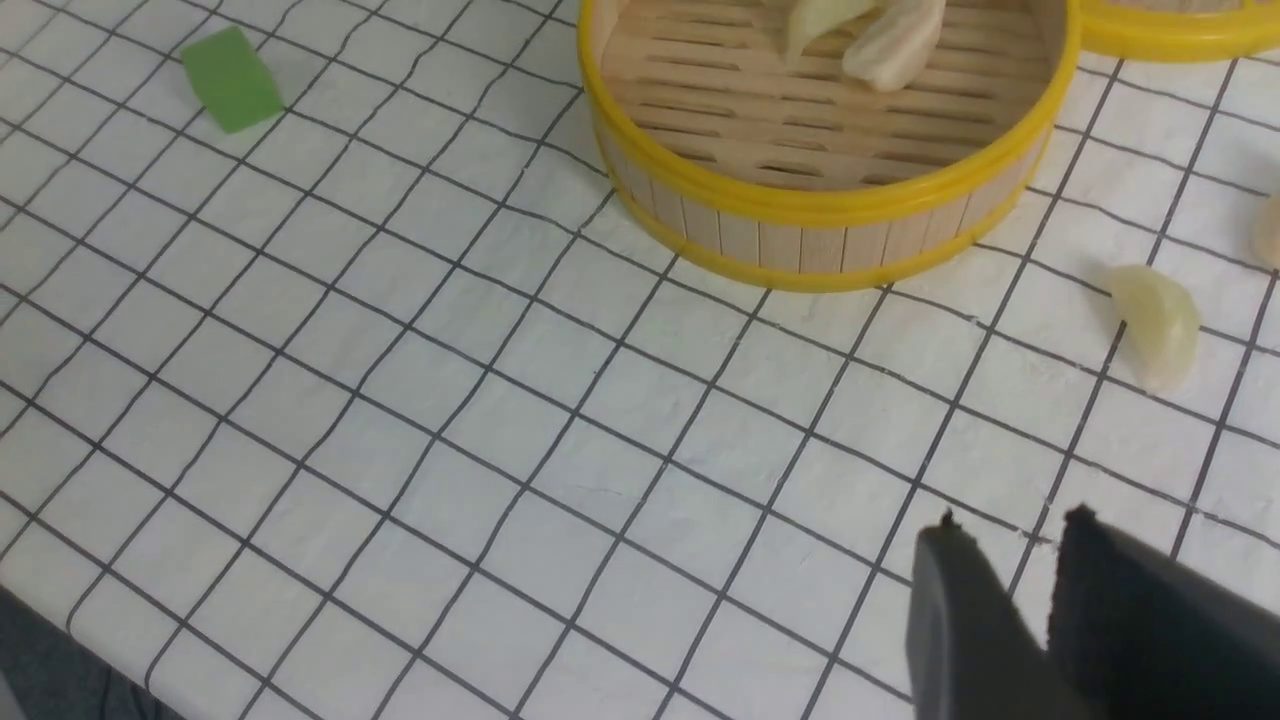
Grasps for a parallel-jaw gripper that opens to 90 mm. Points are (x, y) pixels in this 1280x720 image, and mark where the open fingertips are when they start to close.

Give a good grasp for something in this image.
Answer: [[1101, 329], [1207, 299]]

